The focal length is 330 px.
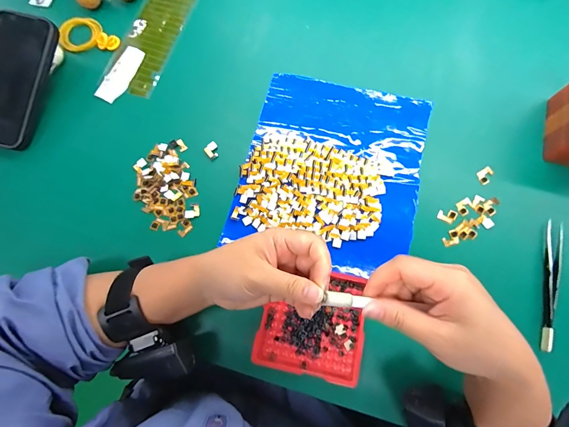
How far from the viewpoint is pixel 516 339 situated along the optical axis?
222 millimetres

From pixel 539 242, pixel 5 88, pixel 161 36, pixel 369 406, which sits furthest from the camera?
pixel 161 36

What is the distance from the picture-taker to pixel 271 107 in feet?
1.297

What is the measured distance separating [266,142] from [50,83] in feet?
0.912

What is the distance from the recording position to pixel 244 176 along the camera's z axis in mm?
368

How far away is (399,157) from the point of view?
36.7 cm

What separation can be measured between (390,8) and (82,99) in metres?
0.419

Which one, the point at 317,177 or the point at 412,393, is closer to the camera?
the point at 412,393

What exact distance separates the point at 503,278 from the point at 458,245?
5.2 cm

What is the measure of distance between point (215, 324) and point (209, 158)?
18.4 cm

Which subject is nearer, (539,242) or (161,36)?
(539,242)

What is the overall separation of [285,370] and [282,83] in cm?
32.1

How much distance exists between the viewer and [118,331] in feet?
0.886

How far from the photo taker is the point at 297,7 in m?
0.447

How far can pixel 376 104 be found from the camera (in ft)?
1.275

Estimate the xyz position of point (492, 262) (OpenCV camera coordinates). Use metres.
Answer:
(0.211, 0.050, 0.330)

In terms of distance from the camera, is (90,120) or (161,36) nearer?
(90,120)

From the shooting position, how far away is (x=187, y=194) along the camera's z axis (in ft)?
1.202

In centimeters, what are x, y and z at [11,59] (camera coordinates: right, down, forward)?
(-31.3, -17.7, 37.4)

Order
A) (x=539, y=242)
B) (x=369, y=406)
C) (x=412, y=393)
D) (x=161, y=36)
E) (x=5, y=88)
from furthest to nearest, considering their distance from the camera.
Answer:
(x=161, y=36) > (x=5, y=88) > (x=539, y=242) > (x=369, y=406) > (x=412, y=393)

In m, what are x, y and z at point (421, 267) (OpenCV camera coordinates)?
(0.098, 0.039, 0.233)

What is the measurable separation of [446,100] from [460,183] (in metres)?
0.103

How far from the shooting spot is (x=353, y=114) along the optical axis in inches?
15.28
